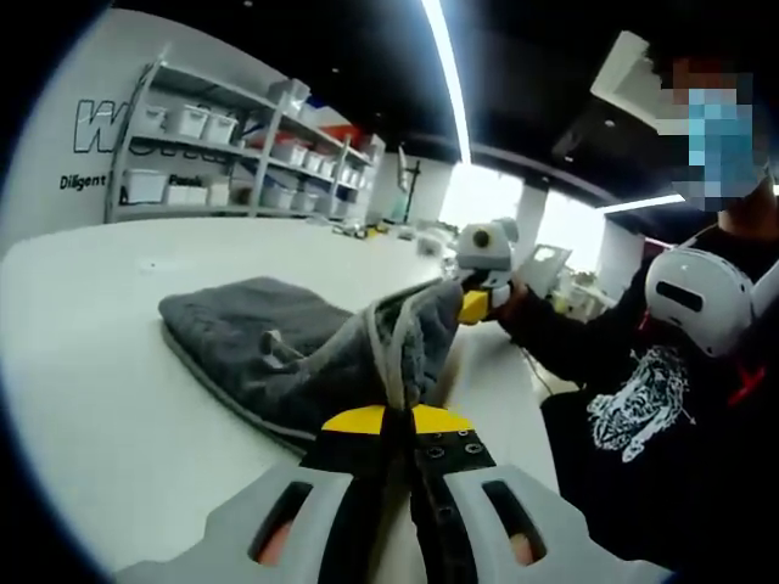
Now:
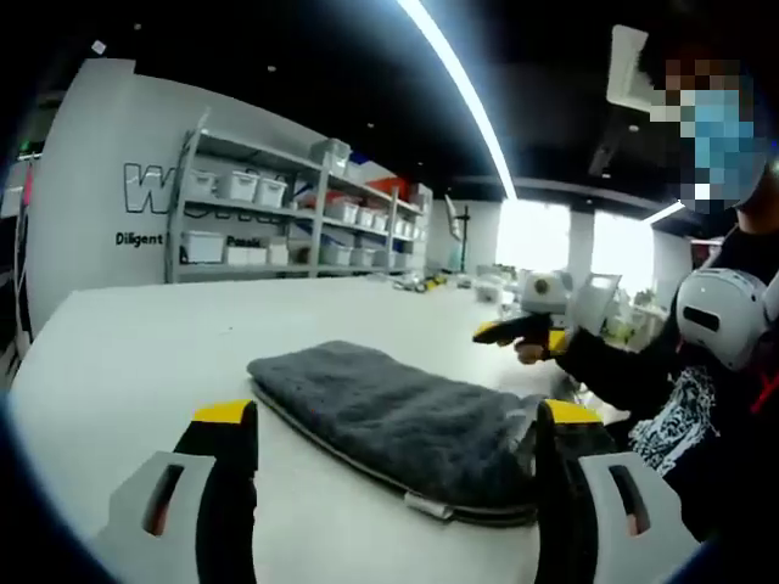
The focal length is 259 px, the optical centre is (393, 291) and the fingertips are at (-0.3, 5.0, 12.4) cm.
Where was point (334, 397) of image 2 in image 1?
[248, 341]
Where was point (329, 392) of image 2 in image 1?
[243, 335]
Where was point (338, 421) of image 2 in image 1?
[248, 371]
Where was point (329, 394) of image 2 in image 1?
[243, 338]
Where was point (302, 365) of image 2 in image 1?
[218, 303]
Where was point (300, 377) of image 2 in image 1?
[211, 317]
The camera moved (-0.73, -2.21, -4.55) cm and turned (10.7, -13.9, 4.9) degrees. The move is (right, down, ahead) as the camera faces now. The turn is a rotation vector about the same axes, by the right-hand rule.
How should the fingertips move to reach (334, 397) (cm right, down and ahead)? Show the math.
In image 1: (248, 341)
Lens distortion: too large to triangulate
Depth ≈ 23.7 cm
Right of the camera ≈ -6.0 cm
Down from the camera ≈ 10.5 cm
Offset = (right, down, depth) − fingertips = (-6.0, 10.5, 23.7) − (-0.3, 5.0, 12.4) = (-5.7, 5.5, 11.3) cm
Would the fingertips close on that exact spot? no
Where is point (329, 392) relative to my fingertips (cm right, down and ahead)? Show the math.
In image 1: (243, 335)
Lens distortion: too large to triangulate
Depth ≈ 24.6 cm
Right of the camera ≈ -6.7 cm
Down from the camera ≈ 10.4 cm
Offset = (right, down, depth) − fingertips = (-6.7, 10.4, 24.6) − (-0.3, 5.0, 12.4) = (-6.4, 5.4, 12.2) cm
Would the fingertips close on that exact spot? no
